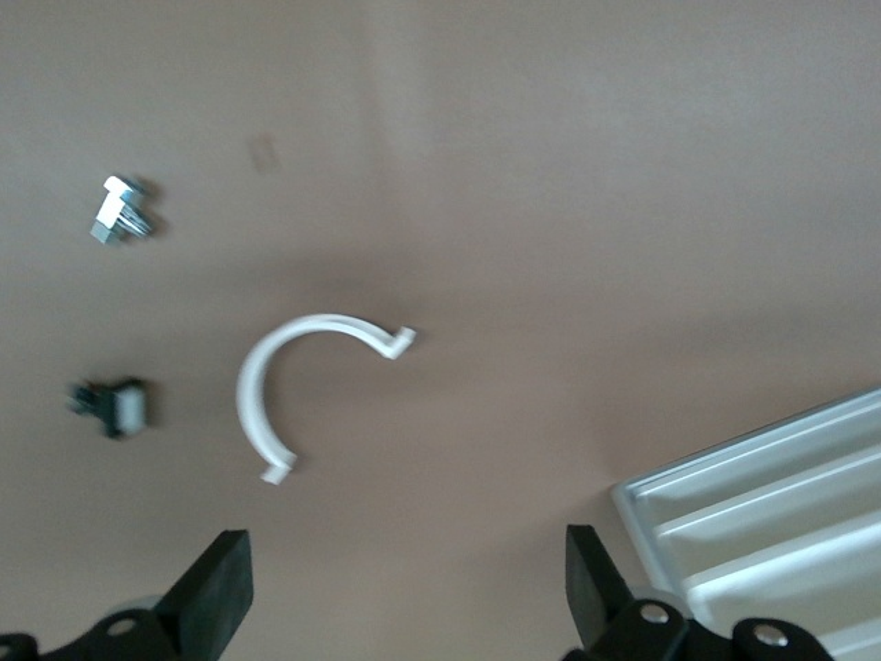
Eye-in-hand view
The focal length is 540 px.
(1) The white curved strip at [251, 393] is to the right of the end effector, true?
Solution: No.
(2) What distance is the small bolt at [121, 210] from the robot's fingertips?
Solution: ~41.9 centimetres.
(3) how far ahead along the gripper direction is the white curved strip at [251, 393]
Solution: ~32.1 centimetres.
